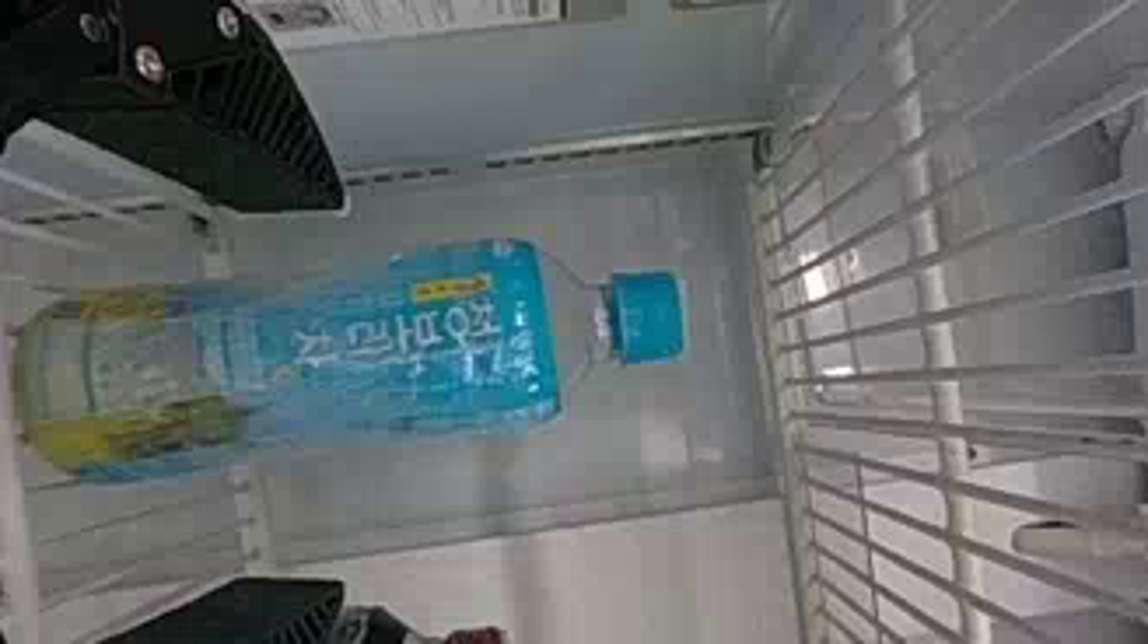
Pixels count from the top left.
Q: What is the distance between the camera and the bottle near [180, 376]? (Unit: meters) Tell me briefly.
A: The bottle near [180, 376] is at a depth of 0.225 meters.
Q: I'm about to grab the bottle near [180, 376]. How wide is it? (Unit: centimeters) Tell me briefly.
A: Width-wise, the bottle near [180, 376] comes in at 5.2 centimeters.
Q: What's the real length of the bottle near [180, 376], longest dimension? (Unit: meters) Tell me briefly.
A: From one end to the other, the bottle near [180, 376] is roughly 0.200 meters.
